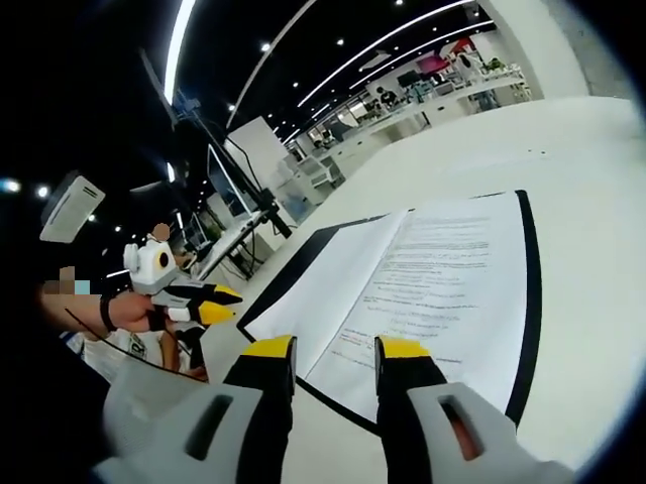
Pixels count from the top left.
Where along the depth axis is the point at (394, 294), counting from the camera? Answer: 22.0 centimeters
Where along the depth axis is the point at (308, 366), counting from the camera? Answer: 20.7 centimeters
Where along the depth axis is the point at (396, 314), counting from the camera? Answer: 19.8 centimeters
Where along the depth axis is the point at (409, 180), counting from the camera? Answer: 46.3 centimeters
